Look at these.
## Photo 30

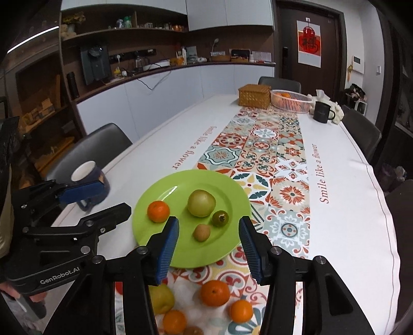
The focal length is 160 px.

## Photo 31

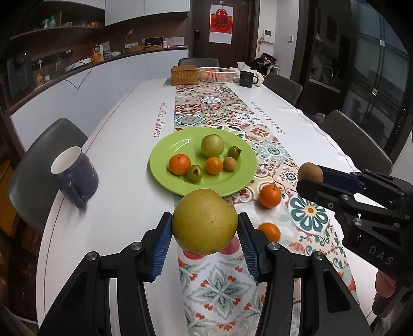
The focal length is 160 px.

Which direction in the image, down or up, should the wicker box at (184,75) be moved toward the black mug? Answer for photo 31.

down

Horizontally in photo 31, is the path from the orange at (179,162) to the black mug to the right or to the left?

left

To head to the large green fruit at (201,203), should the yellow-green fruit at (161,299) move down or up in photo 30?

up

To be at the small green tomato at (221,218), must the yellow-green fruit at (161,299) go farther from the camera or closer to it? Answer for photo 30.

farther

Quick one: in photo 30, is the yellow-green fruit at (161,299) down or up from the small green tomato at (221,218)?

down

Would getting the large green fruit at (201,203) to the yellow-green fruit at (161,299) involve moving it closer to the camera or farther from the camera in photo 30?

closer

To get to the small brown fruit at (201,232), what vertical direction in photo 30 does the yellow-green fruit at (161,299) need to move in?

up

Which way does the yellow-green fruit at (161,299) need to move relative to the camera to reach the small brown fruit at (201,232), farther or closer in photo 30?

farther

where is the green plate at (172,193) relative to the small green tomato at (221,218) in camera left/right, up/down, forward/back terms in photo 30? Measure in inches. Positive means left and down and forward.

(3.9, -1.3, 3.2)

